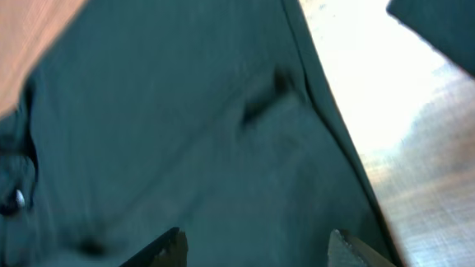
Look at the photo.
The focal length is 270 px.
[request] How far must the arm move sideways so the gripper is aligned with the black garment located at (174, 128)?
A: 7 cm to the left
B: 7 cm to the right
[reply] A
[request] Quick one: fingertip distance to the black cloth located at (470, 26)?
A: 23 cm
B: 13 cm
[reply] B
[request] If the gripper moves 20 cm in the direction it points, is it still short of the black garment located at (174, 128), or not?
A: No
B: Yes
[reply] A
